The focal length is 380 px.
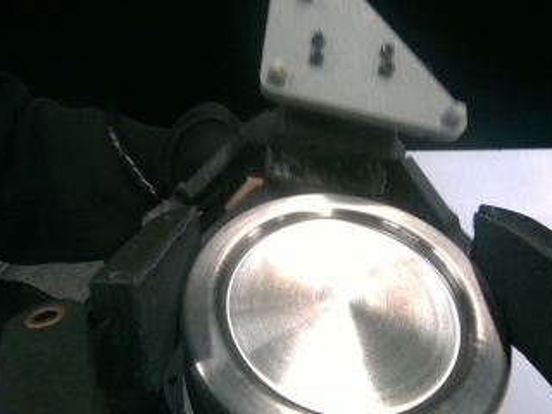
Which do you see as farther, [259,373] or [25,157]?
[25,157]

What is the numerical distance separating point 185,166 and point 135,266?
207 millimetres

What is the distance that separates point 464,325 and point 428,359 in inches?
0.45

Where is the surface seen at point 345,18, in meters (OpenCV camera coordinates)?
(0.020, -0.055, 0.107)

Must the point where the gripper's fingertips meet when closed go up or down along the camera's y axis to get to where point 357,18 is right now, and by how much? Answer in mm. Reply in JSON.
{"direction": "up", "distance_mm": 61}

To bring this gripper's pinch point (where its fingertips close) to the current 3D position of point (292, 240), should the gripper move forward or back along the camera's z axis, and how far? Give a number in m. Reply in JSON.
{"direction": "back", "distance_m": 0.025}

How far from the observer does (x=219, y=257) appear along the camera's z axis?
0.267 ft

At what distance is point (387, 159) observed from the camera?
0.139 metres

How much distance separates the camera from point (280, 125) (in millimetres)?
122

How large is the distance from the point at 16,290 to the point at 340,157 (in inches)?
13.22

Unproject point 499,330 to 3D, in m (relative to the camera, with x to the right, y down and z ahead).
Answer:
(0.045, 0.025, 0.073)

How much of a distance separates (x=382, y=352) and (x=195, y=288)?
0.039 m

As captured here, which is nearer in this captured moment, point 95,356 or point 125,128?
point 95,356

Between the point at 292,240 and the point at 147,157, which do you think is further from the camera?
the point at 147,157

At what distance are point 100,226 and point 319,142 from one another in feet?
0.828

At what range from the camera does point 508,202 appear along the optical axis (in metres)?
0.413

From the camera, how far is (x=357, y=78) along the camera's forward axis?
104mm

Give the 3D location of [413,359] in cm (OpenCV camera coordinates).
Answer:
(2.6, 2.9, 6.8)

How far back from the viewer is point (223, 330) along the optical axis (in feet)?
0.233

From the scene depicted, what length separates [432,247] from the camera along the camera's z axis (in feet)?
0.278

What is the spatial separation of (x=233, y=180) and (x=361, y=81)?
0.072 metres

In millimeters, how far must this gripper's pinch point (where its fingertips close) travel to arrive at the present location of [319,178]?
39

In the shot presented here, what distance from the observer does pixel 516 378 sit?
260 millimetres

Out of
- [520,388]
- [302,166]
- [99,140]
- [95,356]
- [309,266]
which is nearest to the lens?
[95,356]

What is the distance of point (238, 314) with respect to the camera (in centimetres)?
7.4

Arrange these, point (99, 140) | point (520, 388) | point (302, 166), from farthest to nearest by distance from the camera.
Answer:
point (99, 140) → point (520, 388) → point (302, 166)

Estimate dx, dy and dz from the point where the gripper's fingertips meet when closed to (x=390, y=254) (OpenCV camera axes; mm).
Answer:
(9, 4, -28)
